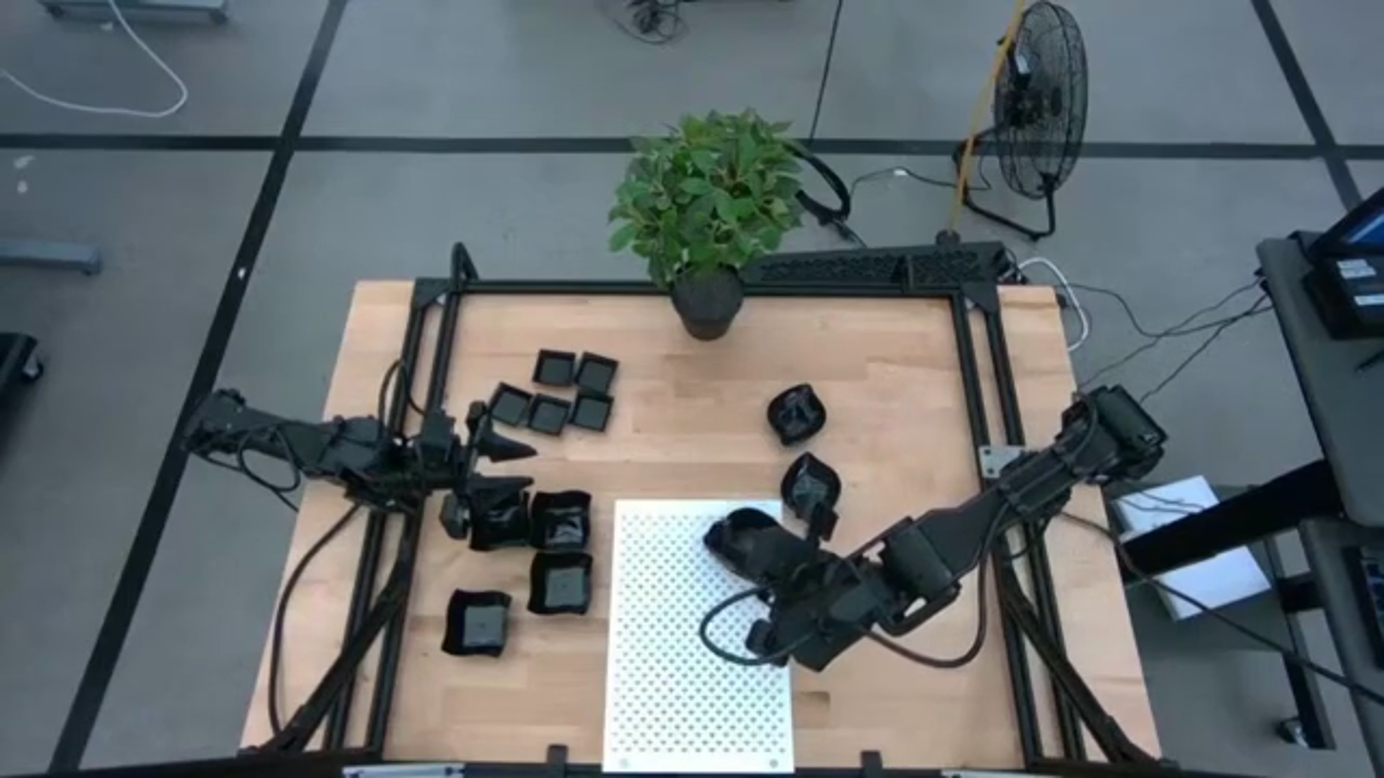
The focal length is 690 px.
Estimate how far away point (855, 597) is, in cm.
59.7
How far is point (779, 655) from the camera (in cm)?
69.4
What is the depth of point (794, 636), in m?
0.614
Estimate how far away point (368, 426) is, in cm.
78.6
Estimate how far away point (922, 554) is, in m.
0.603
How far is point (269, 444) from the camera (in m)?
0.869
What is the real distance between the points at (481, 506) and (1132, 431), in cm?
71.7
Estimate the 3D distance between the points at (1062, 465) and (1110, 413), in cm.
10.3
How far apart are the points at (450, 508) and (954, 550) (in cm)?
54.4
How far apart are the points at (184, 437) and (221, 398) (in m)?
0.083
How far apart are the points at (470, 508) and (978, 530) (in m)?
0.570
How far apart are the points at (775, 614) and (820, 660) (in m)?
0.118
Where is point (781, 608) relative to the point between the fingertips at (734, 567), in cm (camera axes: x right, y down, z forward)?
4.5, 2.2, -8.2
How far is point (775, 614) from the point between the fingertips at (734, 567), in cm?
9.8
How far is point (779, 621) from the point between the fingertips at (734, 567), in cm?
10.4
